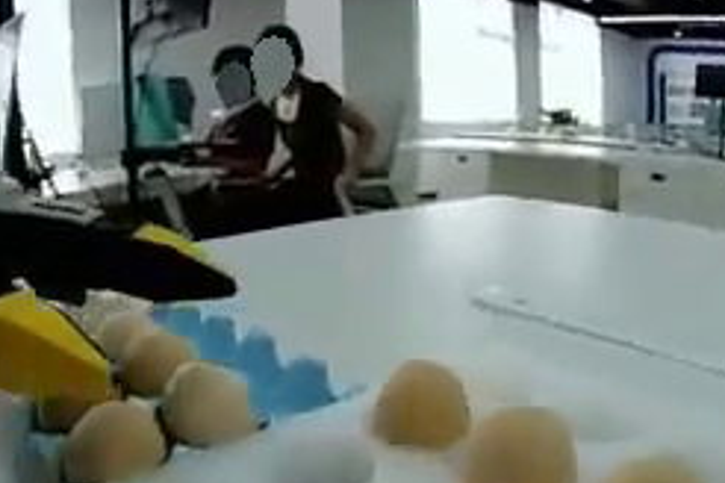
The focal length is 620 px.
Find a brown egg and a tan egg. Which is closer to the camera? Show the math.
Brown egg: pixel (422, 413), depth: about 23.7 cm
Tan egg: pixel (523, 457), depth: about 20.1 cm
Comparison: 20.1 < 23.7
Closer: tan egg
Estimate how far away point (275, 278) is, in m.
0.630
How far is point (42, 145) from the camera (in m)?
3.959
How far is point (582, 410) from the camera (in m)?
0.257
